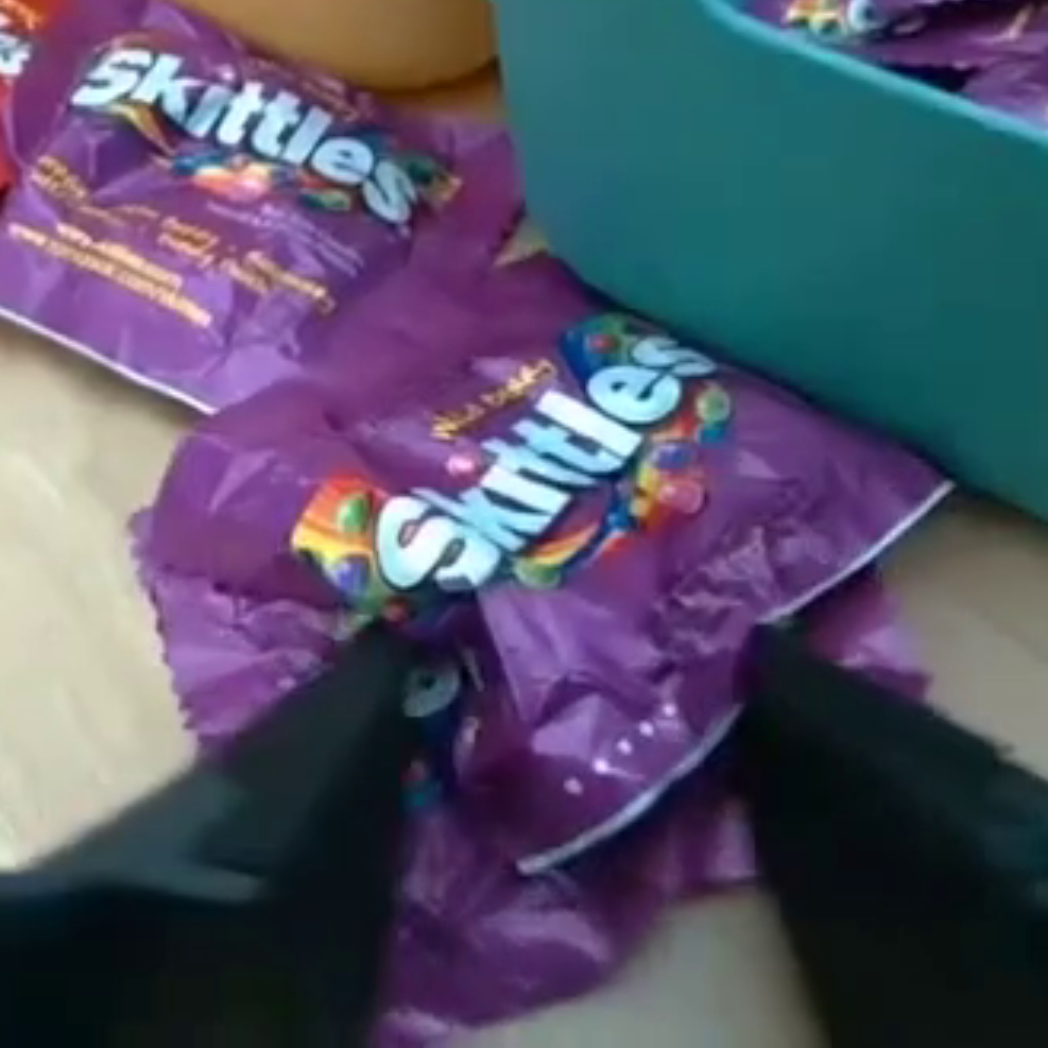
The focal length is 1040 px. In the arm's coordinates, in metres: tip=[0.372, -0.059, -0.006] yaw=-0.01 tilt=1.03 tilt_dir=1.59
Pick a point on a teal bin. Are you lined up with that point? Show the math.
Teal bin: pixel (985, 316)
Where the gripper would land, going straight down: (582, 658)
Offset right in the image ≈ 0.044 m
Offset up in the image ≈ 0.027 m
Image right, in the arm's axes = (cos(yaw), sin(yaw)) = (cos(-0.01), sin(-0.01)) = (1.000, -0.010)
Image up, in the arm's axes = (-sin(yaw), cos(yaw)) = (0.010, 1.000)
Move = offset right × image right + offset up × image up = 0.044 × (1.000, -0.010) + 0.027 × (0.010, 1.000) = (0.044, 0.027) m
New position = tip + move = (0.372, -0.059) + (0.044, 0.027) = (0.416, -0.032) m
Length of the move = √(0.044² + 0.027²) = 0.052 m
Lined up (within 0.02 m)? 0.052 ≥ 0.02, so no
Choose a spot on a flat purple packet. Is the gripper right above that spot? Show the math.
Flat purple packet: pixel (539, 508)
Where the gripper would land, going straight down: (582, 658)
Offset right in the image ≈ -0.004 m
Offset up in the image ≈ 0.014 m
Image right, in the arm's axes = (cos(yaw), sin(yaw)) = (cos(-0.01), sin(-0.01)) = (1.000, -0.010)
Image up, in the arm's axes = (-sin(yaw), cos(yaw)) = (0.010, 1.000)
Move = offset right × image right + offset up × image up = -0.004 × (1.000, -0.010) + 0.014 × (0.010, 1.000) = (-0.004, 0.014) m
New position = tip + move = (0.372, -0.059) + (-0.004, 0.014) = (0.368, -0.045) m
Length of the move = √((-0.004)² + 0.014²) = 0.015 m
Lined up (within 0.02 m)? 0.015 < 0.02, so yes
